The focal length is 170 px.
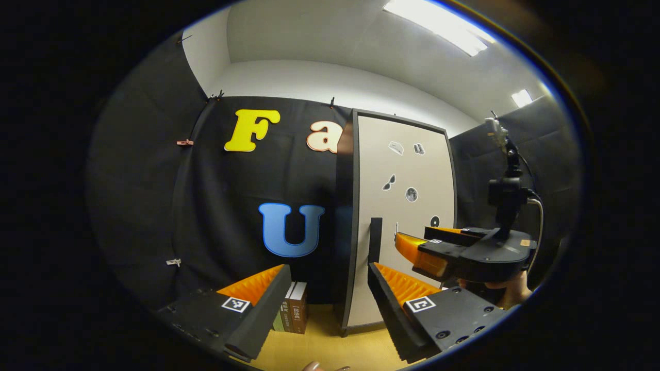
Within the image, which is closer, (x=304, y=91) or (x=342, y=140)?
(x=342, y=140)

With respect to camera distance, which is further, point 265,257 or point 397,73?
point 397,73

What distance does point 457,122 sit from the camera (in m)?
1.501

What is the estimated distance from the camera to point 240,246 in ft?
2.268

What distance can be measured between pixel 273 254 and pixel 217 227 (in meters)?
0.323

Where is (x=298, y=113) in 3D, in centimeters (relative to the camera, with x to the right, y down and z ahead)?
(-18.9, -53.2, 92.9)

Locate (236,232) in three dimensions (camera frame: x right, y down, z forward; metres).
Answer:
(-0.453, 0.251, 0.702)

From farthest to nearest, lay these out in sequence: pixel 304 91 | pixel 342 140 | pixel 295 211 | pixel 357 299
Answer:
pixel 304 91, pixel 295 211, pixel 342 140, pixel 357 299

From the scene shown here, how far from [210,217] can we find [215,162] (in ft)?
1.092

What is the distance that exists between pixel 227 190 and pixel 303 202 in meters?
0.404

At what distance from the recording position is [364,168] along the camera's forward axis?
1.470 feet

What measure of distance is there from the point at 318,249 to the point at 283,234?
0.201m

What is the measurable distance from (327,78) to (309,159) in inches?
38.12

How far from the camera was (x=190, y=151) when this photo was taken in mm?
685

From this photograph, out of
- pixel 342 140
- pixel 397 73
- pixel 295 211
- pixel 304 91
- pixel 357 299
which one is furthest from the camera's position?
pixel 397 73

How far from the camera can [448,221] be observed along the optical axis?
438 millimetres

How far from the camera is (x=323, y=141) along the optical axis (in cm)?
93.1

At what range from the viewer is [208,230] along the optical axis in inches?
25.74

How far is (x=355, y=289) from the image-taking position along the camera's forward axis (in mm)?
386

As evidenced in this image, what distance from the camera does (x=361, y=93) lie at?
47.27 inches

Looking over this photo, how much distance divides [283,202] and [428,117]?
167.2cm

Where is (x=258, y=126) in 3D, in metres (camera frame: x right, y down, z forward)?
(-0.406, -0.402, 0.834)

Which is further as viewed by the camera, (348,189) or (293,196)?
(293,196)
